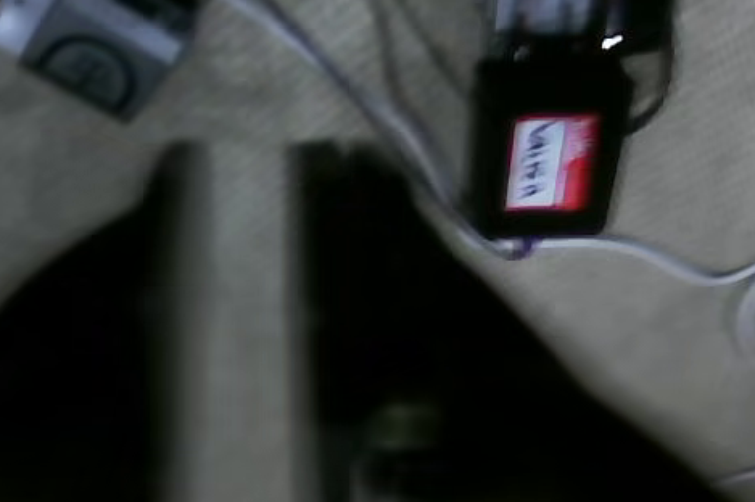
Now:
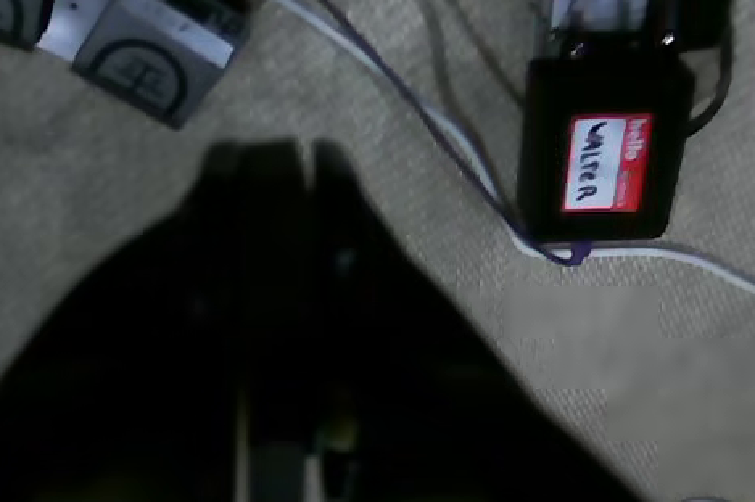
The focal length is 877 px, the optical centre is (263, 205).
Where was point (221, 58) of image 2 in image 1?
[169, 55]
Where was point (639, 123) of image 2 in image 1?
[582, 124]
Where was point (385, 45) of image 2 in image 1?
[334, 42]
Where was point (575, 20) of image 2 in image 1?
[519, 23]
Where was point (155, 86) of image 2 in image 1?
[104, 81]
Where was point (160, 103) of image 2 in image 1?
[109, 98]
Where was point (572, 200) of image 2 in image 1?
[516, 198]
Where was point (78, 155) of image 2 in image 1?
[27, 147]
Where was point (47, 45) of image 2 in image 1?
out of view
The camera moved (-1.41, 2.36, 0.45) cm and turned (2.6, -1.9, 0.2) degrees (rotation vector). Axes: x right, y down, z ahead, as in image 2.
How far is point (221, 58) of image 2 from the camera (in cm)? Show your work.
Same point in image 1: (169, 55)
Lens distortion: small
With the camera's turn undone = (169, 55) rotated by (-2.6, 1.9, -0.2) degrees = (198, 96)
Shift in y = 96 − 58 = 38 px
Pixels from centre = 96 − 205 = -109 px
Depth = (focal length × move down − pixels from centre × move ahead) ÷ shift = (877 × 2.36 − (-109) × 0.45) ÷ 38 = (2069.72 − (-49.05)) ÷ 38 = 2118.77 ÷ 38 = 55.8 cm
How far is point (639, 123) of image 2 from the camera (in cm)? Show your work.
Same point in image 1: (582, 124)
Lens distortion: small
With the camera's turn undone = (582, 124) rotated by (-2.6, 1.9, -0.2) degrees = (614, 162)
Shift in y = 162 − 123 = 39 px
Pixels from centre = 162 − 205 = -43 px
Depth = (focal length × move down − pixels from centre × move ahead) ÷ shift = (877 × 2.36 − (-43) × 0.45) ÷ 39 = (2069.72 − (-19.35)) ÷ 39 = 2089.07 ÷ 39 = 53.6 cm
